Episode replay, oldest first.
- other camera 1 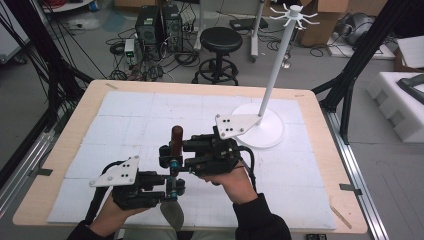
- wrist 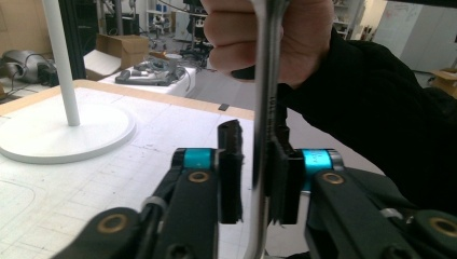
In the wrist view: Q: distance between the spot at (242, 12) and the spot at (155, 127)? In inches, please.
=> 15.2 inches.
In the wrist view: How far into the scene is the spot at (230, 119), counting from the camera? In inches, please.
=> 21.6 inches.
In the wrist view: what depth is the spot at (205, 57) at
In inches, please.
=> 147.7 inches.
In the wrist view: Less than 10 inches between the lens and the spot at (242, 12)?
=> Yes.
